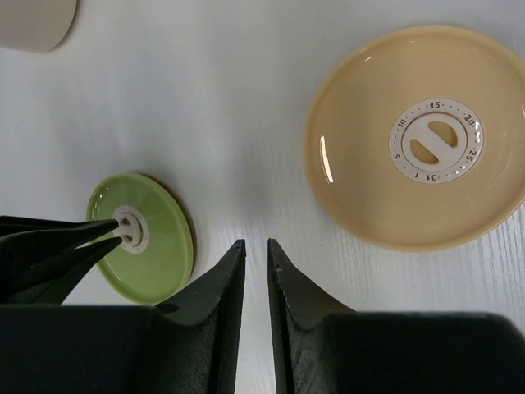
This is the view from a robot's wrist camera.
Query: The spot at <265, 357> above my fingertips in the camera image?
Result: Nope.
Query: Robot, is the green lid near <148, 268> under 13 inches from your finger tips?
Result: Yep.
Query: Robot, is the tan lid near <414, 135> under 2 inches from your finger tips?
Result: Nope.
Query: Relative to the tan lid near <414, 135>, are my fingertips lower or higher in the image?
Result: Lower.
